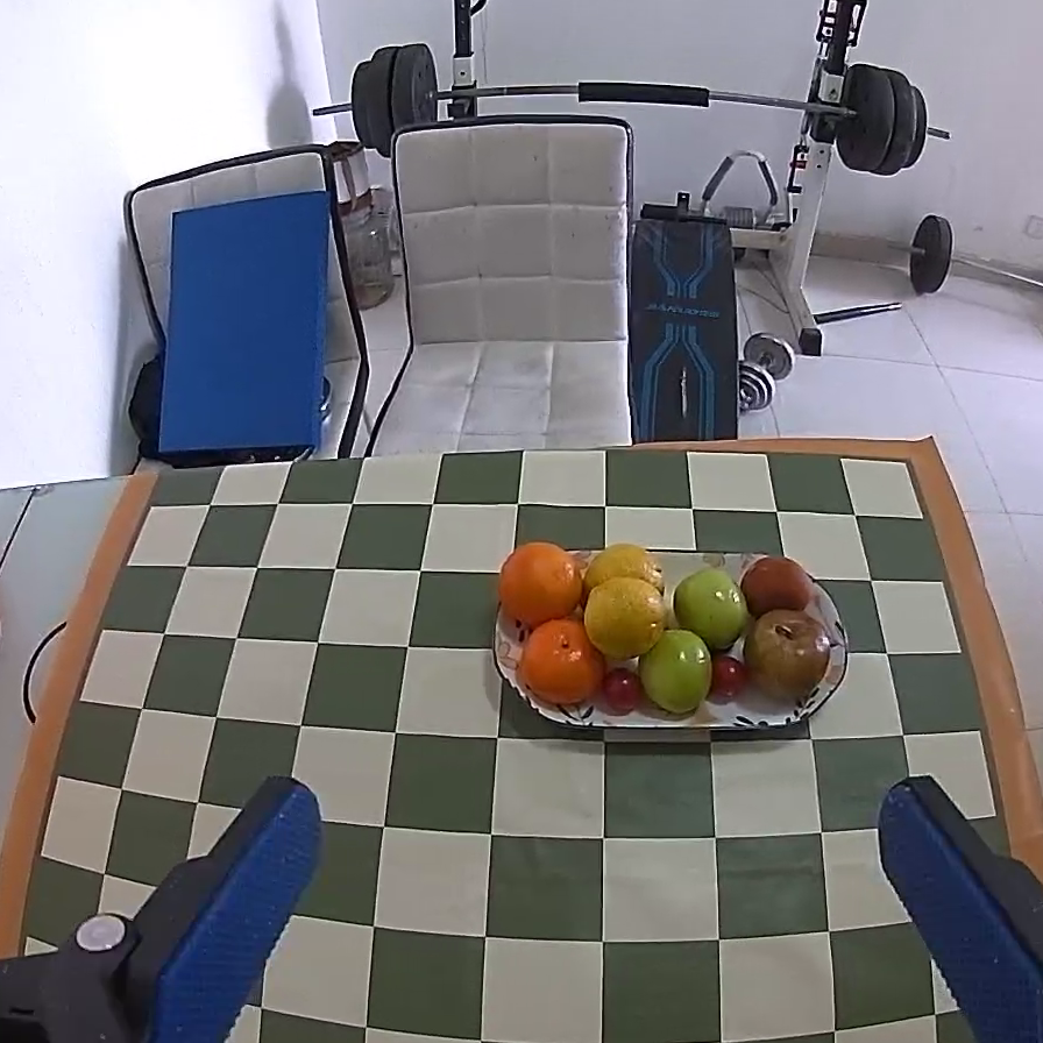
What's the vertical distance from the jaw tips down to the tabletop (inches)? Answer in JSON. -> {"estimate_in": 14.3}
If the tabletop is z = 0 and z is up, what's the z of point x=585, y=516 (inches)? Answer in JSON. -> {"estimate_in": 0.0}
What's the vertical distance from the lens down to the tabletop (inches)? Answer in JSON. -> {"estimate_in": 19.3}
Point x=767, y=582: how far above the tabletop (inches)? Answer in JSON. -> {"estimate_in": 2.1}
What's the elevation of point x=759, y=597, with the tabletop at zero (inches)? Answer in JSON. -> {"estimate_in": 1.8}
